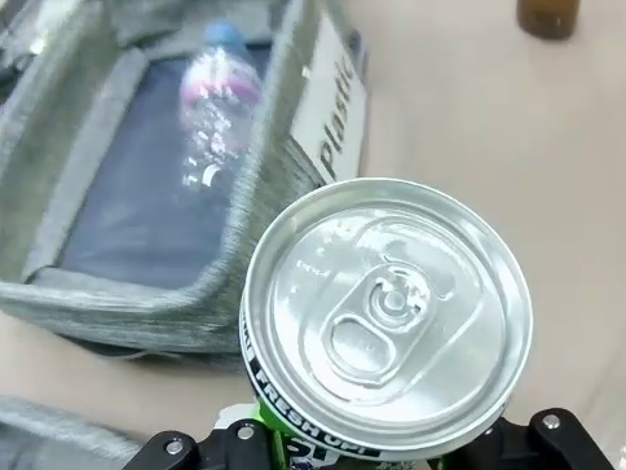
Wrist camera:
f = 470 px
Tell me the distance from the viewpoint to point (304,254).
About 0.096 m.
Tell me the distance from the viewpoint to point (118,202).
About 0.324 m.
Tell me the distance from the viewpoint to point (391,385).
About 0.086 m.
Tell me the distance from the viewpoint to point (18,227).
About 0.299 m.
